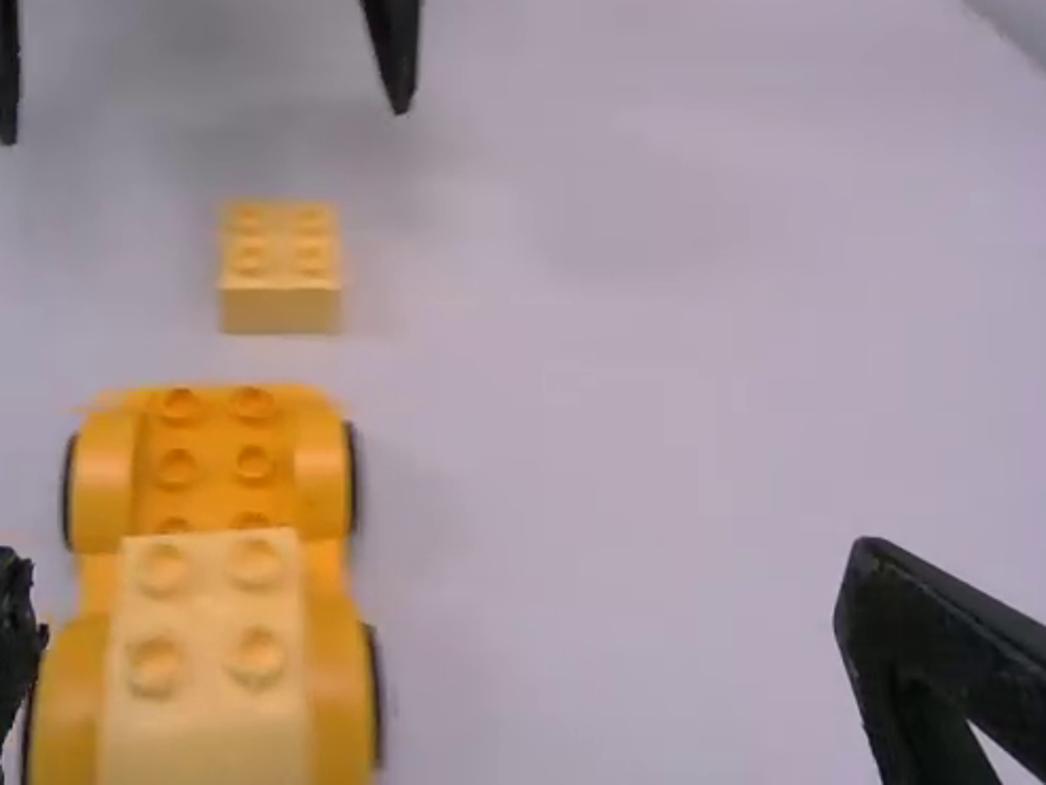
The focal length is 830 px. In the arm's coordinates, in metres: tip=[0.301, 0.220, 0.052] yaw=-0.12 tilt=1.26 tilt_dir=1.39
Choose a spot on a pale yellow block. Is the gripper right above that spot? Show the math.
Pale yellow block: at (204, 684)
Going straight down, the gripper lands at: (376, 758)
Error right in the picture ≈ -0.030 m
Error up in the picture ≈ 0.006 m
Picture right, in the arm's axes = (cos(yaw), sin(yaw)) = (cos(-0.12), sin(-0.12)) = (0.993, -0.120)
Picture up, in the arm's axes = (-sin(yaw), cos(yaw)) = (0.120, 0.993)
Move = error right × picture right + error up × picture up = -0.030 × (0.993, -0.120) + 0.006 × (0.120, 0.993) = (-0.029, 0.010) m
New position = tip + move = (0.301, 0.220) + (-0.029, 0.010) = (0.272, 0.230) m
Distance to move = √((-0.029)² + 0.010²) = 0.031 m
Lined up (within 0.02 m)? 0.031 ≥ 0.02, so no
